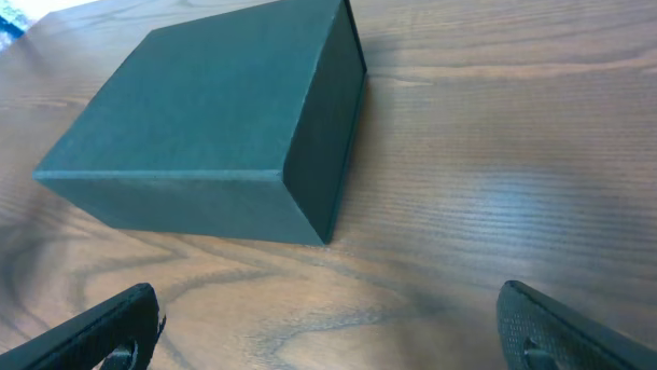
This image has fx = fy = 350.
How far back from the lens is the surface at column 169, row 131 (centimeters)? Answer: about 22.1 cm
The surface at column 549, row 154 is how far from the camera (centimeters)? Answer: about 22.6 cm
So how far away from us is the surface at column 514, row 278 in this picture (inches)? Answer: about 7.5 in
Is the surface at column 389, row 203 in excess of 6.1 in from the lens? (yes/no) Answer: yes
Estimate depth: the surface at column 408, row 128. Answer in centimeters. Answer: about 27.4 cm
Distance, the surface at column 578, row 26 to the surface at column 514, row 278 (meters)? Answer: about 0.223 m
